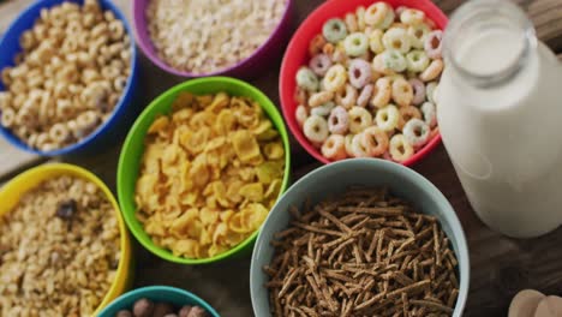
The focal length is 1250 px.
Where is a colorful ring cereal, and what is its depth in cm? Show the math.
Pixel: (374, 83)
Edges: (348, 156), (399, 7)
Span in the image = sqrt((399 - 348)^2 + (156 - 7)^2) = 157 px
Physical span: about 10.0 cm
Depth = focal length * physical span / span in the image = 1250 * 10.0 / 157 = 79.6 cm
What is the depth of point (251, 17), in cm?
85.2
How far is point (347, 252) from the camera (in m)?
0.75
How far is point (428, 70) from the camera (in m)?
0.79
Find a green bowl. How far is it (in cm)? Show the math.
Pixel: (138, 149)
Edges: (129, 228), (244, 82)
Span in the image = sqrt((244 - 129)^2 + (228 - 82)^2) = 186 px
Physical span: about 12.4 cm
Depth = focal length * physical span / span in the image = 1250 * 12.4 / 186 = 83.3 cm
